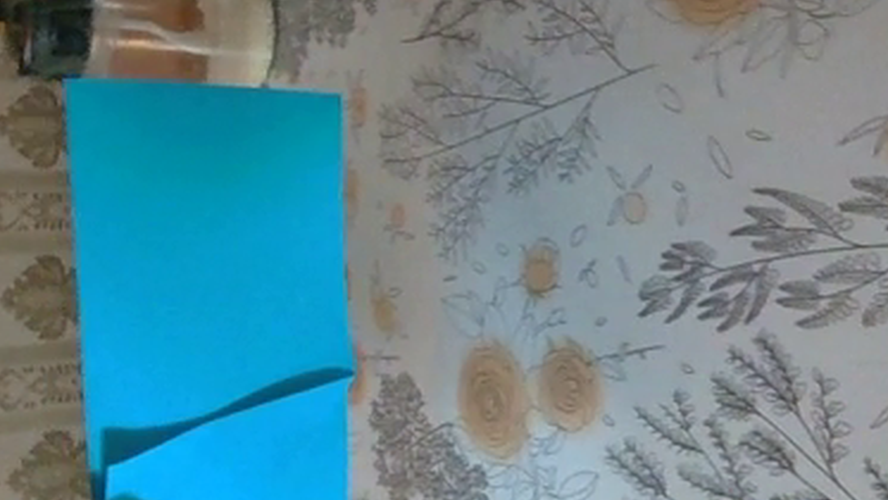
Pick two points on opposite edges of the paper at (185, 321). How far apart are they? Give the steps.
Real span ≈ 7.8 cm
Endpoints: (83, 326), (347, 315)
Span in the image = √((347 - 83)² + (326 - 315)²) = 264 px
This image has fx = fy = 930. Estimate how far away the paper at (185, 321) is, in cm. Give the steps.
Distance from the camera = focal length × real span / span in the image = 930 × 7.8 / 264 = 27.5 cm
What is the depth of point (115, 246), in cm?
24.9
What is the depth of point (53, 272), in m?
0.751
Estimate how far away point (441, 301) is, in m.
0.349
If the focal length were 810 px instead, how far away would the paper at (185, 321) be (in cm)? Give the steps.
Distance from the camera = focal length × real span / span in the image = 810 × 7.8 / 264 = 23.9 cm
